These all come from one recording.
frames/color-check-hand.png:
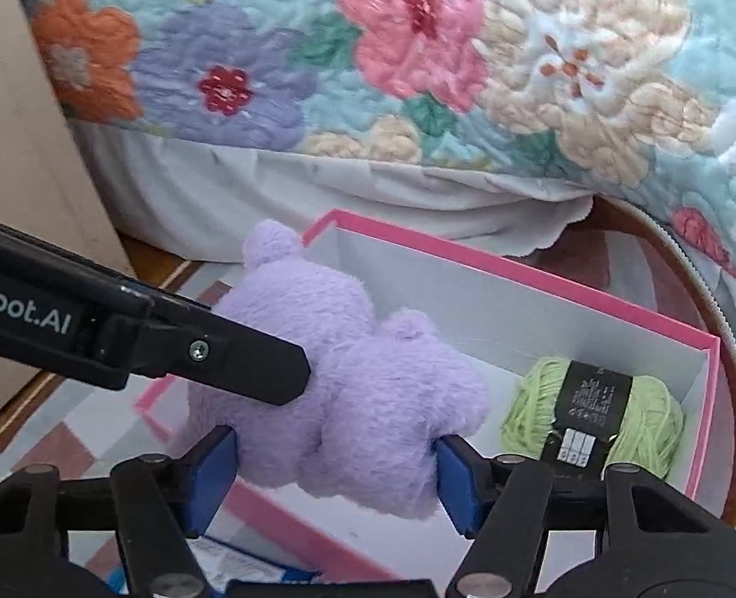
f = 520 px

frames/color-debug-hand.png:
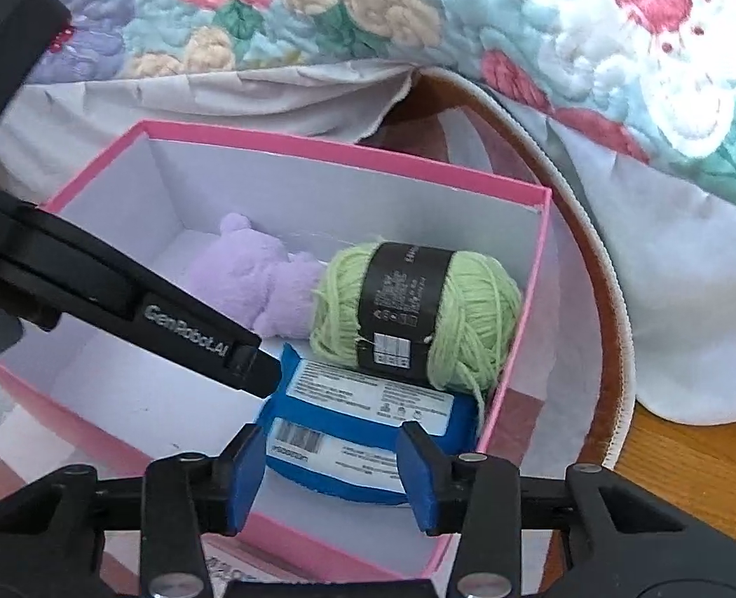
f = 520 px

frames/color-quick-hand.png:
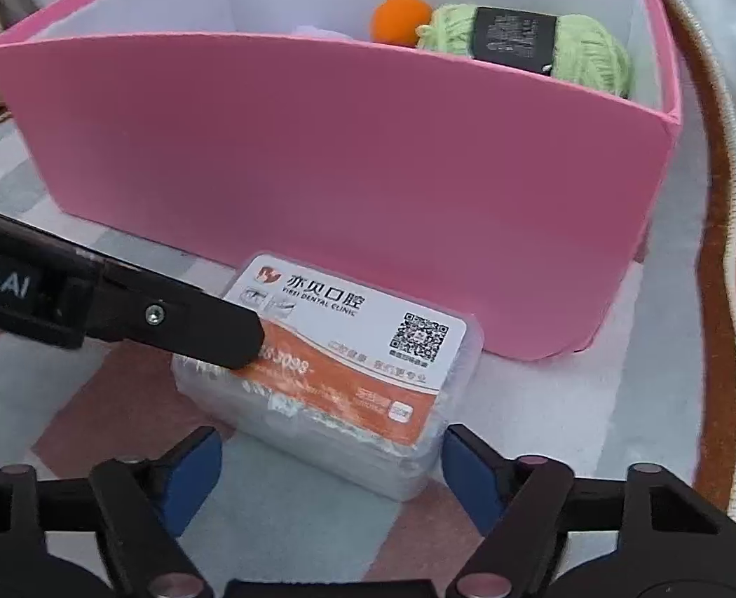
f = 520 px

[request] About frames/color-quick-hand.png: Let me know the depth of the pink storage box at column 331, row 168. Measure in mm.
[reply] The depth is 157 mm.
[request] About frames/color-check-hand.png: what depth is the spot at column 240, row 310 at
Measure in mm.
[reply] The spot at column 240, row 310 sits about 165 mm away.
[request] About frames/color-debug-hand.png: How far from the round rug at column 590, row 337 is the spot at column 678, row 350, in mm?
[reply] That's roughly 61 mm.
